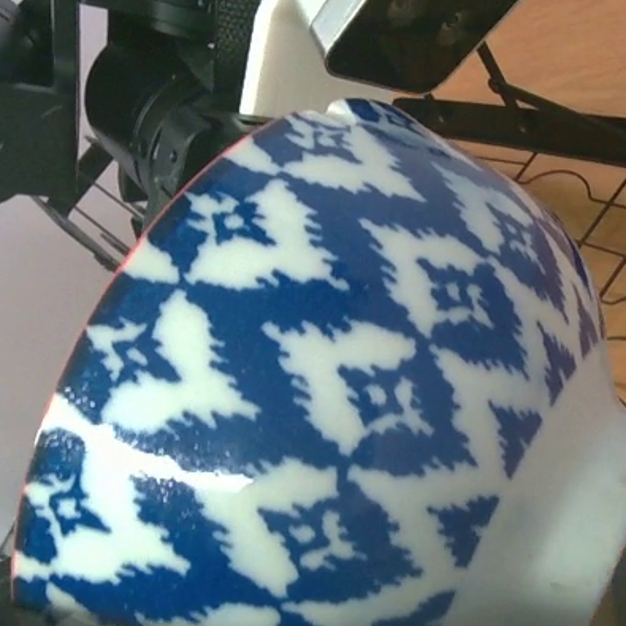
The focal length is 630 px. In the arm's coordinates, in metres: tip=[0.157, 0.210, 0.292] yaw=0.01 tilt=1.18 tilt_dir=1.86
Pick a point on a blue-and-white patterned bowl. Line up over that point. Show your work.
Blue-and-white patterned bowl: pixel (341, 473)
Where the gripper would land: (353, 574)
Offset right in the picture: about 0.022 m
Offset up in the picture: about -0.003 m
Picture right, in the arm's axes = (cos(yaw), sin(yaw)) = (cos(0.01), sin(0.01)) = (1.000, 0.010)
Picture up, in the arm's axes = (-sin(yaw), cos(yaw)) = (-0.010, 1.000)
Move = offset right * picture right + offset up * picture up = 0.022 * (1.000, 0.010) + (-0.003) * (-0.010, 1.000) = (0.022, -0.003) m
Goal = tip + move = (0.157, 0.210) + (0.022, -0.003) = (0.179, 0.207) m
Length of the move = sqrt(0.022^2 + (-0.003)^2) = 0.022 m
Lined up already (within 0.02 m)? 0.022 >= 0.02, so no
